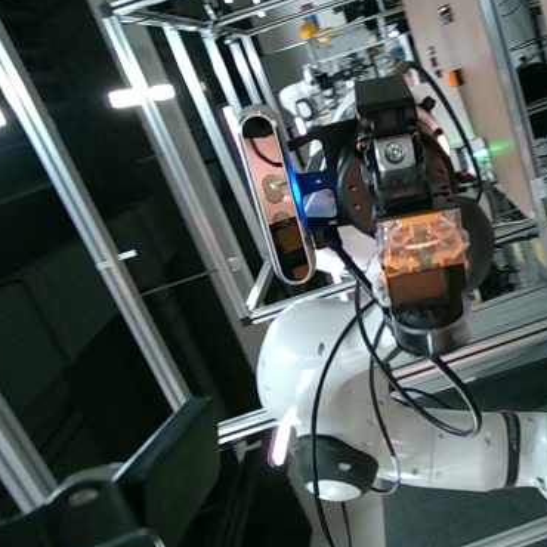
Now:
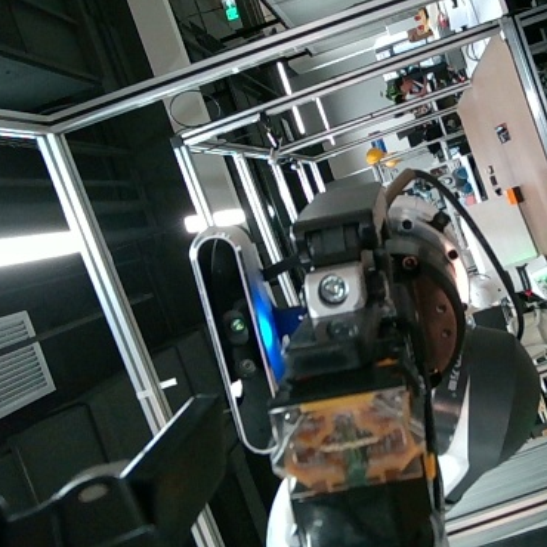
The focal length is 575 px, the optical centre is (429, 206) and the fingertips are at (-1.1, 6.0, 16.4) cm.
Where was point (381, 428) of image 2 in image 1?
[443, 234]
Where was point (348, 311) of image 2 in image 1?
[406, 166]
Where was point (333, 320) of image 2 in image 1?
[398, 172]
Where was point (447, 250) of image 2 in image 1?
[434, 128]
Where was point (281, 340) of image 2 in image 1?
[306, 198]
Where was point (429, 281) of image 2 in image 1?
[430, 151]
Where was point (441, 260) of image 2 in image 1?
[433, 136]
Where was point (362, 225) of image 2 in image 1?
[407, 108]
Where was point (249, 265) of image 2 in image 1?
[282, 138]
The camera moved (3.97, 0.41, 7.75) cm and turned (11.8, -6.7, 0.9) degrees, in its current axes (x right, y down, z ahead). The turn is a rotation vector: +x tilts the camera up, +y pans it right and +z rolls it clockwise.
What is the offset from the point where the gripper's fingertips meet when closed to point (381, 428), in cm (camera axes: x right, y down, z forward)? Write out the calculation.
In image 1: (443, 234)
Lens distortion: small
With the camera's turn undone = (443, 234) rotated by (-11.8, 6.7, -0.9) degrees = (514, 356)
Disparity in x = 514 - 381 = 133 px
Pixels from centre = 514 - 429 = 85 px
Depth = (focal length · move right - pixels from centre · move ahead) / disparity = (575 · 3.97 - 85 · 7.75) / 133 = (2282.75 - 658.75) / 133 = 1624 / 133 = 12.2 cm
Right of the camera = (x - centre x) · depth / focal length = (381 - 429) · 12.2 / 575 = -1.0 cm
Down from the camera = (y - centre y) · depth / focal length = (428 - 206) · 12.2 / 575 = 4.7 cm
Offset = (right, down, depth) - fingertips = (-1.0, 4.7, 12.2) - (-1.1, 6.0, 16.4) = (0.1, -1.3, -4.2) cm
Between the fingers? maybe
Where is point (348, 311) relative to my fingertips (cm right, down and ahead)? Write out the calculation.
In image 1: (406, 166)
Lens distortion: small
With the camera's turn undone = (406, 166) rotated by (-11.8, 6.7, -0.9) degrees = (474, 285)
Disparity in x = 474 - 348 = 126 px
Pixels from centre = 474 - 429 = 45 px
Depth = (focal length · move right - pixels from centre · move ahead) / disparity = (575 · 3.97 - 45 · 7.75) / 126 = (2282.75 - 348.75) / 126 = 1934 / 126 = 15.3 cm
Right of the camera = (x - centre x) · depth / focal length = (348 - 429) · 15.3 / 575 = -2.2 cm
Down from the camera = (y - centre y) · depth / focal length = (311 - 206) · 15.3 / 575 = 2.8 cm
Offset = (right, down, depth) - fingertips = (-2.2, 2.8, 15.3) - (-1.1, 6.0, 16.4) = (-1.1, -3.2, -1.1) cm
Between the fingers? no
